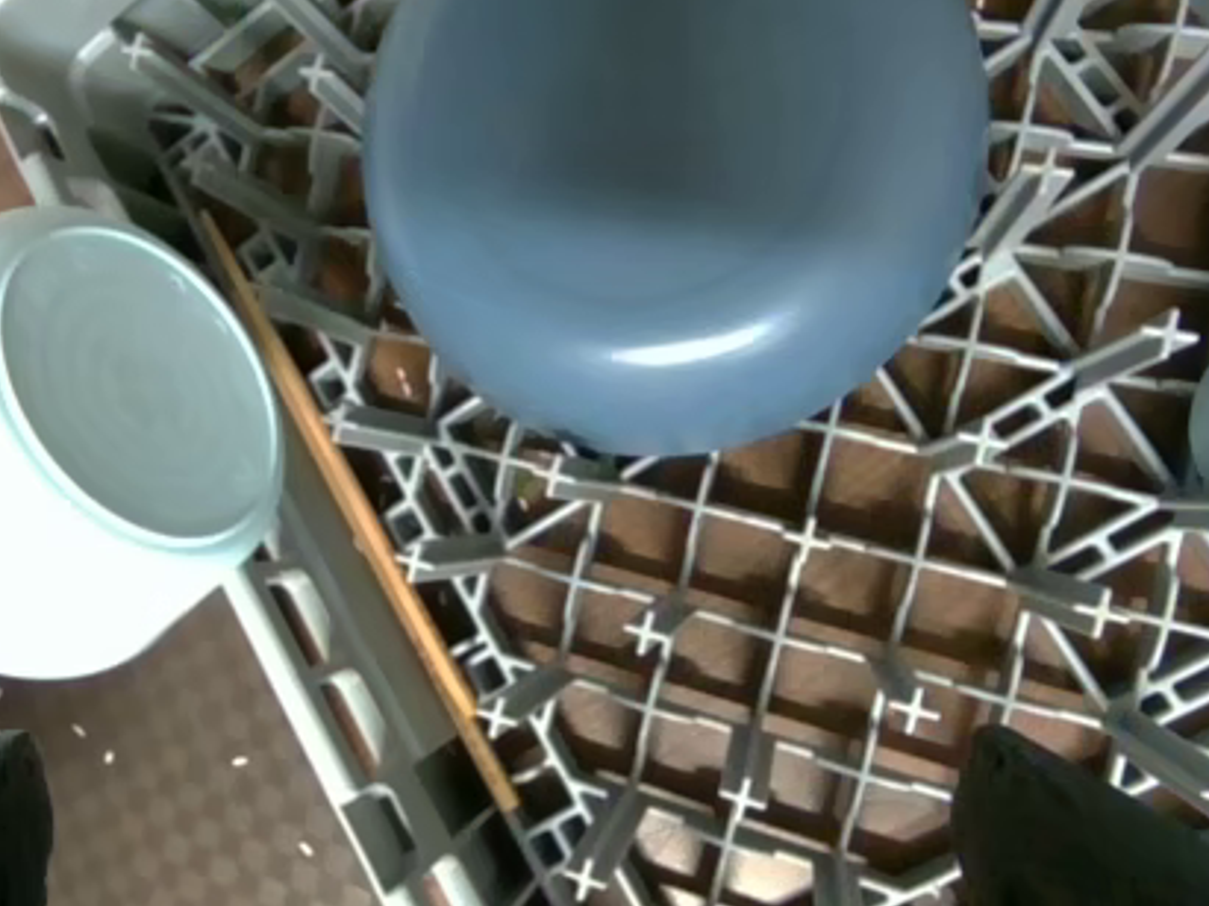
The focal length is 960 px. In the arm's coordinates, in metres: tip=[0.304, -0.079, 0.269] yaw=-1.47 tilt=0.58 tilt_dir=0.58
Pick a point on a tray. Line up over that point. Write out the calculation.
Tray: pixel (736, 625)
Going straight down, the gripper lands at: (722, 612)
Gap right in the picture ≈ 0.006 m
Gap up in the picture ≈ -0.005 m
Picture right, in the arm's axes = (cos(yaw), sin(yaw)) = (cos(-1.47), sin(-1.47)) = (0.101, -0.995)
Picture up, in the arm's axes = (-sin(yaw), cos(yaw)) = (0.995, 0.101)
Move = gap right * picture right + gap up * picture up = 0.006 * (0.101, -0.995) + (-0.005) * (0.995, 0.101) = (-0.004, -0.006) m
New position = tip + move = (0.304, -0.079) + (-0.004, -0.006) = (0.300, -0.085) m
Length of the move = sqrt((-0.004)^2 + (-0.006)^2) = 0.007 m
Lined up to begin with (within 0.02 m)? 0.007 < 0.02, so yes
